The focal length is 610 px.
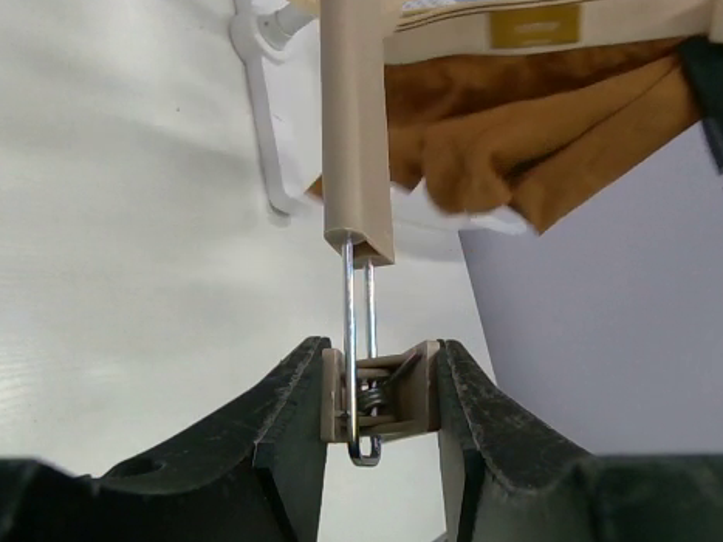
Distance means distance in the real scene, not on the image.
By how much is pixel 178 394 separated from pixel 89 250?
0.109 metres

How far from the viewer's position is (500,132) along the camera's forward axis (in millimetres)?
375

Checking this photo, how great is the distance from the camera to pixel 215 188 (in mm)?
505

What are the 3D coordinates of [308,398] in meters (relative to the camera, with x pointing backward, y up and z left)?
(-0.111, -0.023, 0.009)

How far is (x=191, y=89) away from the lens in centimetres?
51.6

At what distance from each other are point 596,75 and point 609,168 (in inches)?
2.38

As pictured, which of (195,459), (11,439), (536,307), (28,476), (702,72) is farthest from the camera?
(536,307)

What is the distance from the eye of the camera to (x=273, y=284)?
52.7 cm

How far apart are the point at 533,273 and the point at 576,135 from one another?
0.531m

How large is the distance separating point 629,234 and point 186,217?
0.604m

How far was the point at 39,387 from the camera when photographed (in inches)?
13.50

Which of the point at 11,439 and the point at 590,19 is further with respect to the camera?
the point at 590,19

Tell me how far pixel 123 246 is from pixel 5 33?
147 mm

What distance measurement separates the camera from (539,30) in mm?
369

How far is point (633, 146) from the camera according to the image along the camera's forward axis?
1.191 ft

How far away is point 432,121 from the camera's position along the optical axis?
40.4cm

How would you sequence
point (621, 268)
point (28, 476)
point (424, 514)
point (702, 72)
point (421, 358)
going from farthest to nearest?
point (621, 268), point (424, 514), point (702, 72), point (421, 358), point (28, 476)

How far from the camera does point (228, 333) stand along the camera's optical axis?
1.534 feet

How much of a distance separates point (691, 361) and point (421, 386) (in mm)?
761

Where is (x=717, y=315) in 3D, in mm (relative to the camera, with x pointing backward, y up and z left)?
(-743, -57, -459)

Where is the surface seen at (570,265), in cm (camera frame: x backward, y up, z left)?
(-85.1, 0.8, -30.1)

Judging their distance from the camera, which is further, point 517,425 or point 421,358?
point 421,358

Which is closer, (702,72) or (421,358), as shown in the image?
(421,358)
